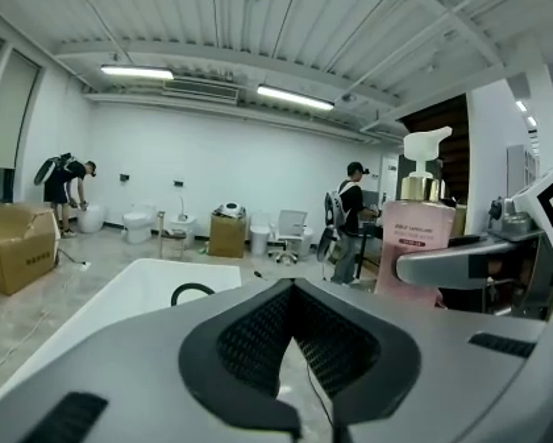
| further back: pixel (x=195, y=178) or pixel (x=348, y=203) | pixel (x=195, y=178) |
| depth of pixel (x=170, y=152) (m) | 3.50 |
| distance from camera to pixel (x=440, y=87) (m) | 1.72 |
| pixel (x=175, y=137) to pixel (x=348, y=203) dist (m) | 3.39 |
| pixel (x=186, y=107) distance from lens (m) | 3.34 |
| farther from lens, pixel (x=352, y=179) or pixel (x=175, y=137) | pixel (x=175, y=137) |
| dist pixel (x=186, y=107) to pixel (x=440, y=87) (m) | 4.35 |
